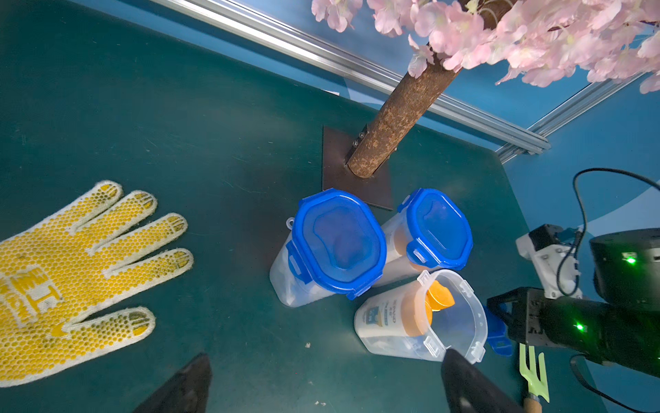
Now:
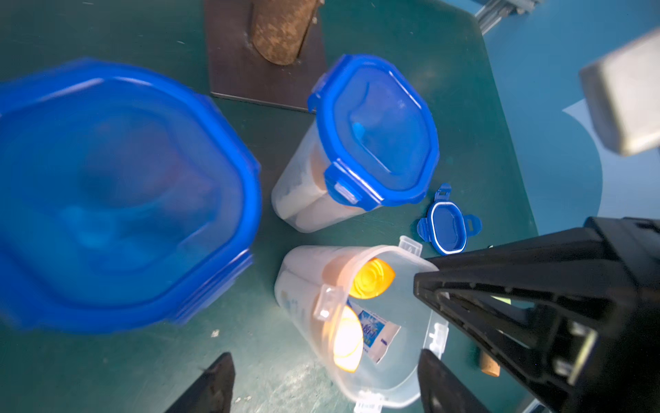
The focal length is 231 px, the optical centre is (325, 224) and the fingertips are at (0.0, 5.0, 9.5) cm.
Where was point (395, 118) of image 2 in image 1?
[446, 220]
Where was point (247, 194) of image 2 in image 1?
[381, 247]
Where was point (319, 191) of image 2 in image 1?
[397, 254]
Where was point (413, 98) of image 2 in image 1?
[456, 211]
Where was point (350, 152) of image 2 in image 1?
[425, 235]
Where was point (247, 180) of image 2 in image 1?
[381, 241]
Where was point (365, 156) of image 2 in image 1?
[432, 238]
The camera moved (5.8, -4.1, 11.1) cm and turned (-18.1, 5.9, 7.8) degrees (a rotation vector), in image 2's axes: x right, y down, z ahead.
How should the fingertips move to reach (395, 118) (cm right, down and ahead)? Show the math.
Match in image 1: (446, 220)
Lens distortion: small
With the camera's turn undone = (446, 220) rotated by (18.1, -5.9, -7.8) degrees = (417, 131)
Shift in x = 417 - 395 = 22 px
Pixels from centre = 417 - 325 = 92 px
Depth = (focal length * move right - pixels from centre * move ahead) / shift = (231 * 5.8 - 92 * 11.1) / 22 = (1339.8 - 1021.2) / 22 = 318.6 / 22 = 14.5 cm
Right of the camera ~ 4.4 cm
Down from the camera ~ -6.2 cm
Offset = (right, down, depth) - fingertips = (4.4, -6.2, 14.5) - (0.0, 5.0, 9.5) = (4.4, -11.2, 5.0) cm
Between the fingers? no
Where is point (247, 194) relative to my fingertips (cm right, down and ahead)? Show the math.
Match in image 1: (381, 247)
Lens distortion: small
With the camera's turn undone = (381, 247) rotated by (18.1, -5.9, -7.8) degrees = (355, 167)
Shift in x = 355 - 247 = 108 px
Pixels from centre = 355 - 325 = 30 px
Depth = (focal length * move right - pixels from centre * move ahead) / shift = (231 * 5.8 - 30 * 11.1) / 108 = (1339.8 - 333) / 108 = 1006.8 / 108 = 9.3 cm
Right of the camera = (x - centre x) * depth / focal length = (247 - 325) * 9.3 / 231 = -3.1 cm
Down from the camera = (y - centre y) * depth / focal length = (194 - 224) * 9.3 / 231 = -1.2 cm
Offset = (right, down, depth) - fingertips = (-3.1, -1.2, 9.3) - (0.0, 5.0, 9.5) = (-3.1, -6.2, -0.2) cm
Between the fingers? no
